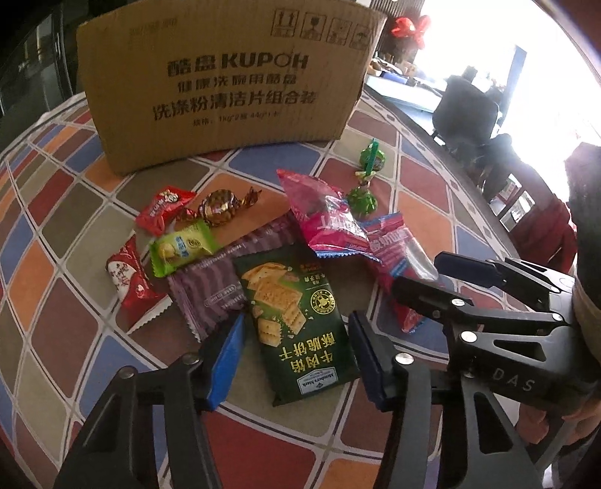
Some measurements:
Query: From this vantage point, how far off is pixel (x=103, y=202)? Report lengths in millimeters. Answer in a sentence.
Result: From the viewpoint of this photo, pixel (x=103, y=202) is 144 millimeters away.
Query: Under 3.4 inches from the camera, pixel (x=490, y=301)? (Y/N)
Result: N.
